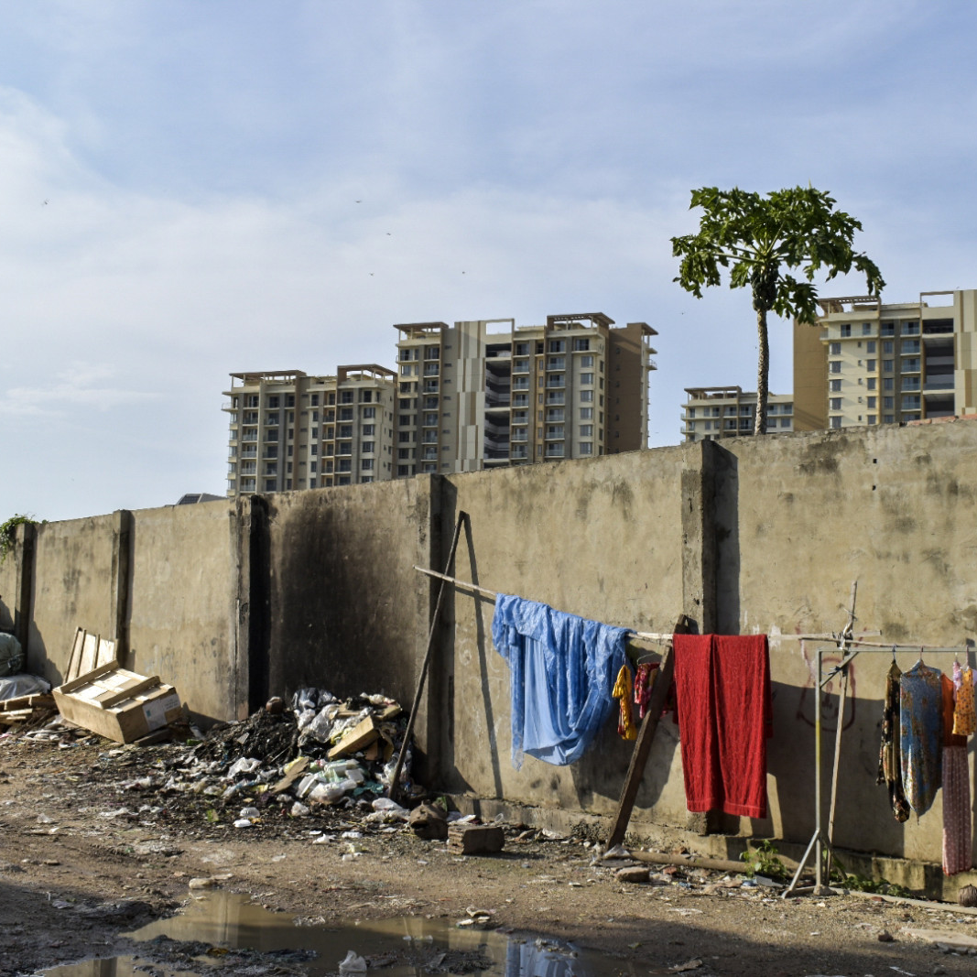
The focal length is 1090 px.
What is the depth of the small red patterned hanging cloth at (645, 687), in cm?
701.6
